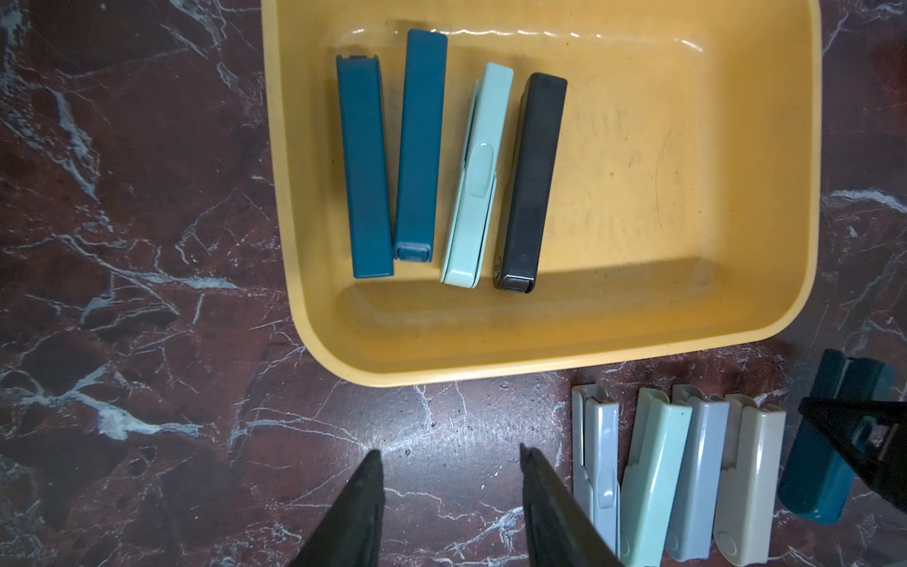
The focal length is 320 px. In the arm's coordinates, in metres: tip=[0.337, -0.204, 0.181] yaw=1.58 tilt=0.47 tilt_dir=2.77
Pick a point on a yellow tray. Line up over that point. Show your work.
Yellow tray: at (678, 264)
Spot straight below the gripper: (423, 369)
Offset right in the picture: about 0.237 m
Offset up in the picture: about 0.058 m
Picture right, in the arm's axes = (cos(yaw), sin(yaw)) = (cos(1.58), sin(1.58)) = (-0.009, 1.000)
Picture up, in the arm's axes = (-sin(yaw), cos(yaw)) = (-1.000, -0.009)
Move = offset right * picture right + offset up * picture up = 0.237 * (-0.009, 1.000) + 0.058 * (-1.000, -0.009) = (-0.060, 0.236) m
New position = tip + move = (0.337, -0.204) + (-0.060, 0.236) = (0.277, 0.032) m
Distance to move = sqrt((-0.060)^2 + 0.236^2) = 0.244 m
Lined up before the move (within 0.02 m)? 0.244 >= 0.02, so no
